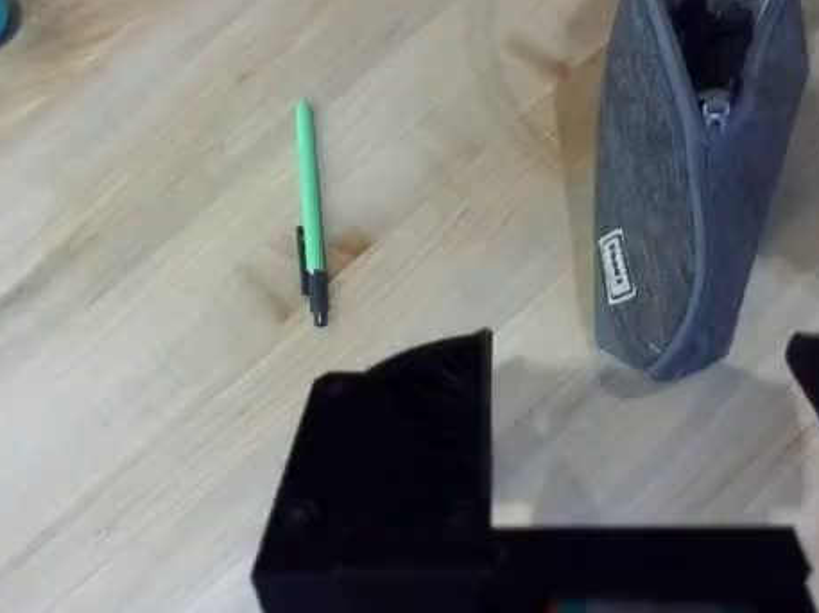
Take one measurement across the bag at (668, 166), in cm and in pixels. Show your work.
Real span ≈ 9.9 cm
Endpoints: (596, 158), (777, 180)
Apparent span = sqrt((777 - 596)^2 + (180 - 158)^2) = 182 px
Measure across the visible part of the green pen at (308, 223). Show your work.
Real span ≈ 14.4 cm
Endpoints: (299, 101), (317, 324)
Apparent span = sqrt((317 - 299)^2 + (324 - 101)^2) = 224 px
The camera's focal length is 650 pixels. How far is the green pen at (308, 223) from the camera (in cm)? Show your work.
Distance = focal length * real span / apparent span = 650 * 14.4 / 224 = 41.8 cm
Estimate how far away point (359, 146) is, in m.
0.413
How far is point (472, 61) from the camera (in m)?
0.418
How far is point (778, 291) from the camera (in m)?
0.378
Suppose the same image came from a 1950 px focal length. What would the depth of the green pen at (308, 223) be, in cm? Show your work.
Distance = focal length * real span / apparent span = 1950 * 14.4 / 224 = 125.4 cm
